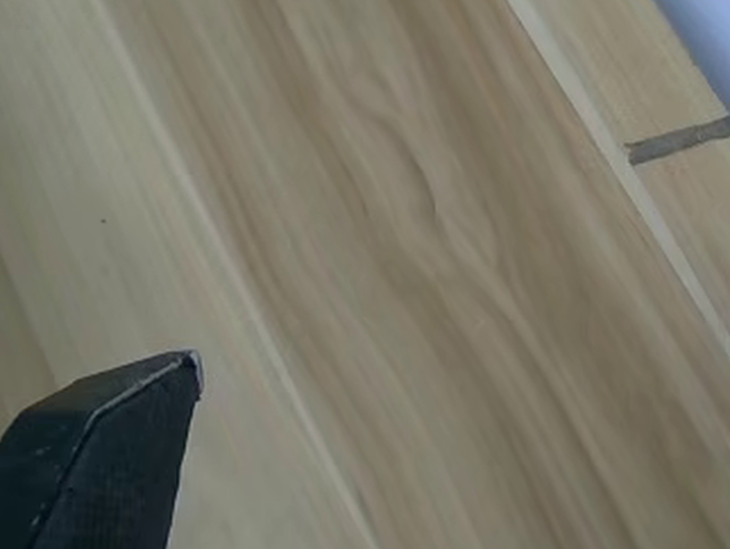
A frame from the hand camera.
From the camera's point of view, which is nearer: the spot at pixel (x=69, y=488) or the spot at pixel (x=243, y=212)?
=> the spot at pixel (x=69, y=488)
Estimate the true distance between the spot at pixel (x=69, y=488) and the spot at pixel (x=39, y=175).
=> 28.9 cm
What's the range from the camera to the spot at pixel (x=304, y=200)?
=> 34.0 cm
